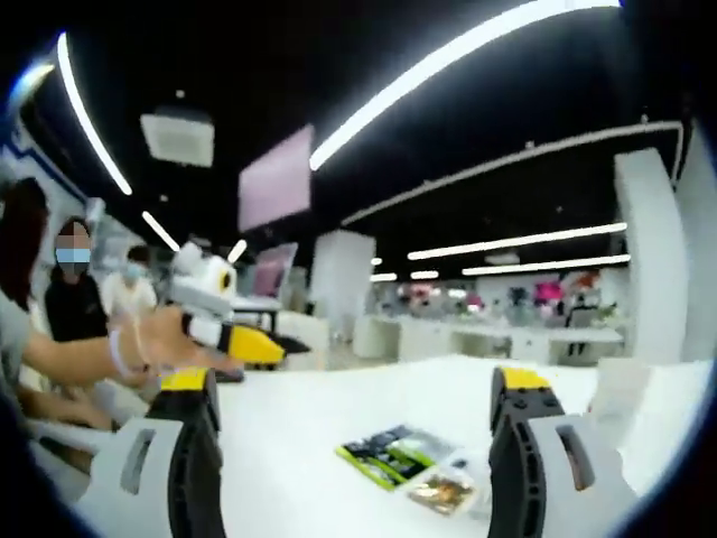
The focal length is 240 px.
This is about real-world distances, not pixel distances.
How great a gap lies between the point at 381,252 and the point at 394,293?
1097mm

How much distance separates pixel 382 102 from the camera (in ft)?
5.214

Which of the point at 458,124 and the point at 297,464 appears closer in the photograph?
the point at 297,464

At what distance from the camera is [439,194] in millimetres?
3409

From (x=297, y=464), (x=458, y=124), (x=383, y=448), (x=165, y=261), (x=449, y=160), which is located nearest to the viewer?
(x=297, y=464)

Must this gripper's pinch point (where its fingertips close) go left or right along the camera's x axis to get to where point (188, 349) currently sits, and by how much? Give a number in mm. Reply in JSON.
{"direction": "left", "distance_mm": 202}

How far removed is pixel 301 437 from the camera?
0.304 m

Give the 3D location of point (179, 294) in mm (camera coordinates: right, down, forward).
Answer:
(-215, 31, 230)

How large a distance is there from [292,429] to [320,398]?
0.166m

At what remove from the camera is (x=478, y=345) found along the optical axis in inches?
103.60

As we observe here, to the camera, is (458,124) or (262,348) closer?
(262,348)

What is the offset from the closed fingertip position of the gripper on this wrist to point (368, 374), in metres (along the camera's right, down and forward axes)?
(0.024, 0.285, 0.581)

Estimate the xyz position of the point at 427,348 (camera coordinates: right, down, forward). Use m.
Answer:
(0.867, 0.979, 2.725)

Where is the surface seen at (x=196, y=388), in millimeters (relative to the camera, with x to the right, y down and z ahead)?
(-67, 50, 74)

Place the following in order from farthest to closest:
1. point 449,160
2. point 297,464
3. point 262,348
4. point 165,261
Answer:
point 165,261, point 449,160, point 297,464, point 262,348

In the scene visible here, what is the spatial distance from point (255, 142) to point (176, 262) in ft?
9.505

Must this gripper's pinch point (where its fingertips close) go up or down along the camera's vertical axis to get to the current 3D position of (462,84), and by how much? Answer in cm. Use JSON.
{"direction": "up", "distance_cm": 168.0}

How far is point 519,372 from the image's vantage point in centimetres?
8.3

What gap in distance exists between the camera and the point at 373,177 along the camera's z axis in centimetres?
330.1

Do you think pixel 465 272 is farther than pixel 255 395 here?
Yes

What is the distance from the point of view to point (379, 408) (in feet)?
1.491

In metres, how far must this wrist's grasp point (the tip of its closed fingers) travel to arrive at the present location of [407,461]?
0.264

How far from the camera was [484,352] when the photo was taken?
2601mm

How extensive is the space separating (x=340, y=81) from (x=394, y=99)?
585 millimetres

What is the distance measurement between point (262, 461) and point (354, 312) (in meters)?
4.336

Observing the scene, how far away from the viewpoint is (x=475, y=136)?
2.071 m

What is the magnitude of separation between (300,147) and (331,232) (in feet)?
13.508
